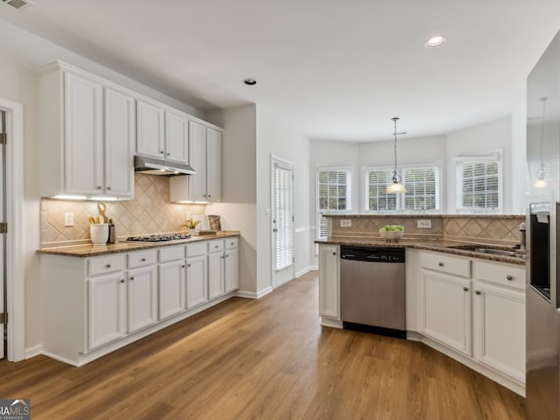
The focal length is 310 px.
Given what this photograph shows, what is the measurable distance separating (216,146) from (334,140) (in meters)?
3.11

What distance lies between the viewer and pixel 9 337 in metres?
2.59

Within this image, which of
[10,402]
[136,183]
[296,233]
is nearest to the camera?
[10,402]

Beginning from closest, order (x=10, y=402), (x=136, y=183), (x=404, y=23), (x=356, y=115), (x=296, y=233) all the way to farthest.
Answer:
(x=10, y=402)
(x=404, y=23)
(x=136, y=183)
(x=356, y=115)
(x=296, y=233)

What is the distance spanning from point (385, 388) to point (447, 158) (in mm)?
5410

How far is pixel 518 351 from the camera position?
6.72 ft

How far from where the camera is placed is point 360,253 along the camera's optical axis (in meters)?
3.15

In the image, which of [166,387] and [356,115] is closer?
[166,387]

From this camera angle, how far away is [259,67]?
10.9ft

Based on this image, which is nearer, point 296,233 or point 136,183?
point 136,183

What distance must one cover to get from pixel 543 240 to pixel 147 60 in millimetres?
3481

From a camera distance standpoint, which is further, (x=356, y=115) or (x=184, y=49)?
(x=356, y=115)

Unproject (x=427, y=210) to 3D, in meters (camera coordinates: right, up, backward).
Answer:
(3.08, -0.02, -6.50)

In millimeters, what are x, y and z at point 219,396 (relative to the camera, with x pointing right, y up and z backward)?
(-401, -1253, -2103)

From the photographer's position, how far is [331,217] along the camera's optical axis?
12.5ft

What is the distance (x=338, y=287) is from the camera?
10.8ft

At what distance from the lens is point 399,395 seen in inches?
82.5

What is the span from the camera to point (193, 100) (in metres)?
4.32

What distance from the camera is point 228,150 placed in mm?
4639

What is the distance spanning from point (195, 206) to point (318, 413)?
131 inches

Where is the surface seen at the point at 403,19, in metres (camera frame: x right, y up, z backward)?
(0.97, 1.51, -2.46)

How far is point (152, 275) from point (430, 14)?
10.9ft

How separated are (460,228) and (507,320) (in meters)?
1.14
